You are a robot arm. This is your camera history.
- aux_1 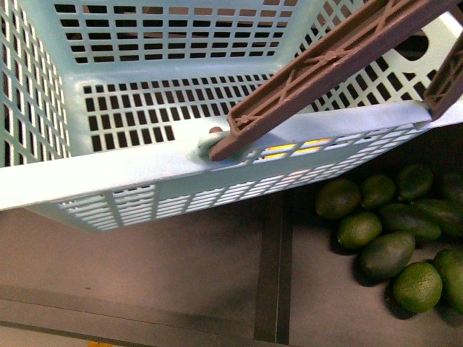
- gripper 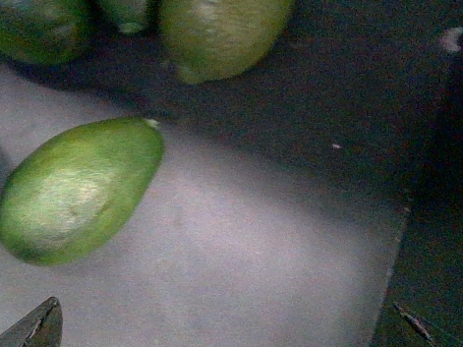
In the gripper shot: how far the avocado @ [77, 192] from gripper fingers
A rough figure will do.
I estimate 0.09 m.
